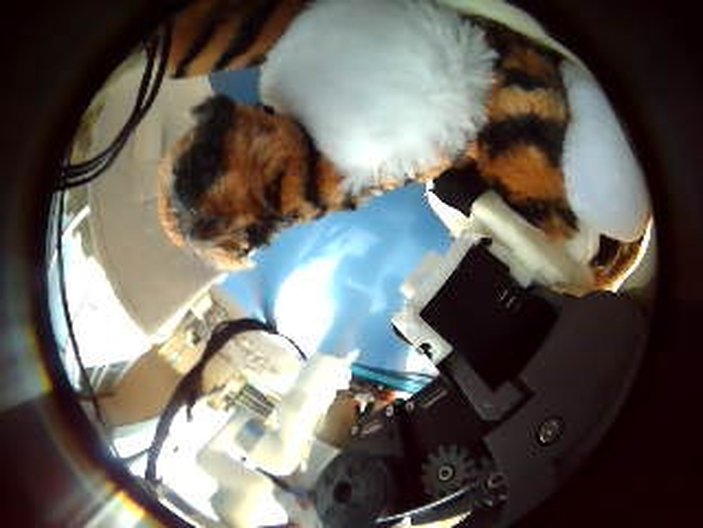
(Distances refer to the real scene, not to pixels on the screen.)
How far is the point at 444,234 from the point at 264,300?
12.13 inches

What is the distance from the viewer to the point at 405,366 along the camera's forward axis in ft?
0.75

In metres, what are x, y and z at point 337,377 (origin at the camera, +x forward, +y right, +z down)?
(0.351, -0.031, 0.286)

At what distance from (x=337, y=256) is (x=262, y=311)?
273 millimetres

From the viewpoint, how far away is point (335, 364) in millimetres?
357

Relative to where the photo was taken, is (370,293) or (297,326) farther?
(297,326)

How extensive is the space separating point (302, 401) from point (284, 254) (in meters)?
0.32

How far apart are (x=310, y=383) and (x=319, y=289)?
26.8cm

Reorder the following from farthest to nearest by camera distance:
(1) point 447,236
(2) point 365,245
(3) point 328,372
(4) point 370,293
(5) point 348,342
(3) point 328,372, (5) point 348,342, (4) point 370,293, (2) point 365,245, (1) point 447,236

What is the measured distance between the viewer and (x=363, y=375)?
402 millimetres

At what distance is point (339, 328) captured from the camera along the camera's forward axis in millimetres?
234

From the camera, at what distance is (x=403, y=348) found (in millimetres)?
202

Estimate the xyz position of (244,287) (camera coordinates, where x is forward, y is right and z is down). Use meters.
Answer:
(0.302, -0.213, 0.057)

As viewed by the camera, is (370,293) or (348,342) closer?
(370,293)

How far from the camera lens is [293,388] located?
0.30 meters

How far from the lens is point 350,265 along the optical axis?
0.16 m

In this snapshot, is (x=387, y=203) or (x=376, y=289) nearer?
(x=387, y=203)

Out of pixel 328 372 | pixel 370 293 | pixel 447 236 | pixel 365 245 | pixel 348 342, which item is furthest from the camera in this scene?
pixel 328 372

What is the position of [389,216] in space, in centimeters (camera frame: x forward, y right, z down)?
(12.1, 3.0, -3.2)

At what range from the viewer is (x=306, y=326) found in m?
0.28

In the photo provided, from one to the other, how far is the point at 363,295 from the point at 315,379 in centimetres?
28.7

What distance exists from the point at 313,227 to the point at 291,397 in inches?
14.39

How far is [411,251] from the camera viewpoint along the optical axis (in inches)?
5.05
